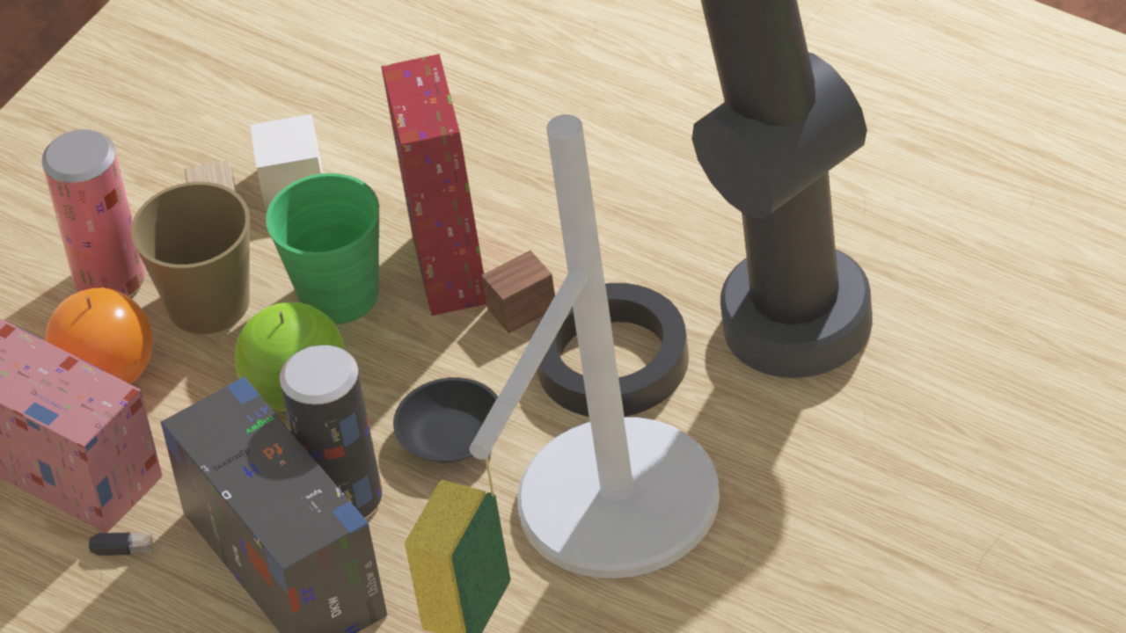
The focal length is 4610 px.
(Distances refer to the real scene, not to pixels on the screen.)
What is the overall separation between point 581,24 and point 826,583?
589 millimetres

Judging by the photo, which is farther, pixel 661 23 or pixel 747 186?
pixel 661 23

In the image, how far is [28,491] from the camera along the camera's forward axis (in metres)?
3.23

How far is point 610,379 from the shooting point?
306.2 cm

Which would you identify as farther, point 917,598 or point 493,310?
point 493,310

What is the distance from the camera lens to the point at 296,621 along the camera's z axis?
3069 mm

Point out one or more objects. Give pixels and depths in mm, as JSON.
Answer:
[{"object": "block", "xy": [518, 291], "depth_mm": 3266}]

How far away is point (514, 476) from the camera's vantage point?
10.483 ft

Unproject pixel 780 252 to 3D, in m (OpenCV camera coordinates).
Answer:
(0.149, -0.044, 3.165)

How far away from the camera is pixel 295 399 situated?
3088 mm

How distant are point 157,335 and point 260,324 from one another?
0.423ft

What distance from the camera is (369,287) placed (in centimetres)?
329.7

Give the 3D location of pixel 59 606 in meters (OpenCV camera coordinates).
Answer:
(-0.345, 0.199, 3.157)

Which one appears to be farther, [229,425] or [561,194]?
[229,425]

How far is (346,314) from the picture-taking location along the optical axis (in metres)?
3.30

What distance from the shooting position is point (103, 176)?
10.692ft

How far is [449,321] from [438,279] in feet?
0.12

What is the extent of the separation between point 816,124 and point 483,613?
0.41 m
